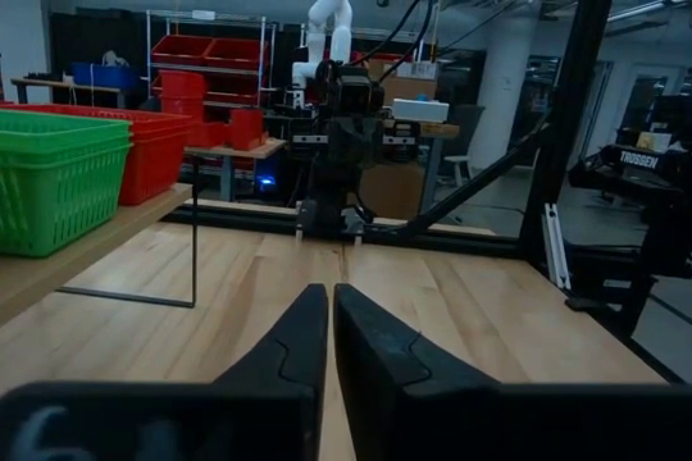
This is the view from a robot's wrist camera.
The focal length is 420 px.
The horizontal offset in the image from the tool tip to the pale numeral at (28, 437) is 3.2 cm left.
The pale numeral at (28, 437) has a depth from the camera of 3.4 cm.
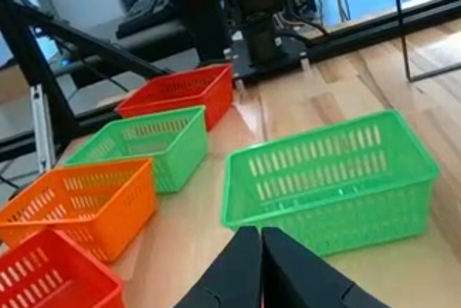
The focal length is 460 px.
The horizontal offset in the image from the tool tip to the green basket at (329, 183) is 8.2 cm right.
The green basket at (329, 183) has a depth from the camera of 40.8 cm.
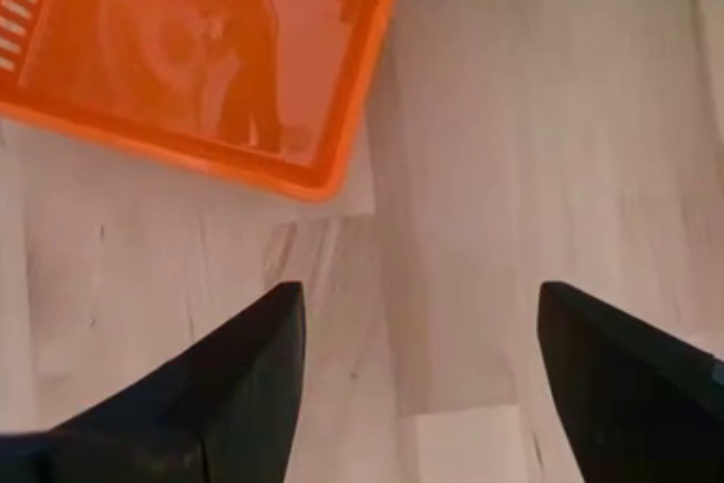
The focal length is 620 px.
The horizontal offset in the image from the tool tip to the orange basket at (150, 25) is 9.9 cm left.
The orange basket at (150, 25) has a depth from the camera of 23.9 cm.
